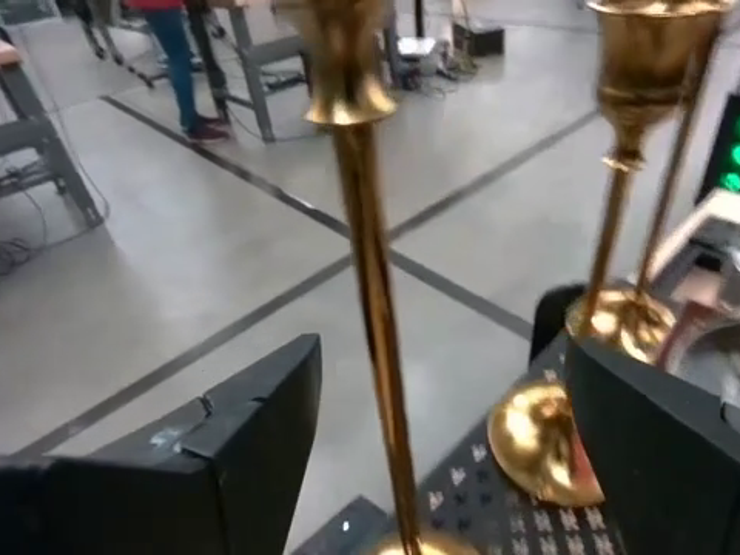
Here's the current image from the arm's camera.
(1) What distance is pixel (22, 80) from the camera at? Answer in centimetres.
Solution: Approximately 219.5 cm.
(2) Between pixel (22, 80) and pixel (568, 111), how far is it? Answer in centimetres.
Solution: Approximately 284.5 cm.
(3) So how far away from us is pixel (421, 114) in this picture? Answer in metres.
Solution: Approximately 3.291 m.
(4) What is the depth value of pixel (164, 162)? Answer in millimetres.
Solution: Approximately 3122 mm.
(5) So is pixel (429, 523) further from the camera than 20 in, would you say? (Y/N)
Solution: N.
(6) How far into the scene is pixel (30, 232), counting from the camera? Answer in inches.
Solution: Approximately 98.2 in.
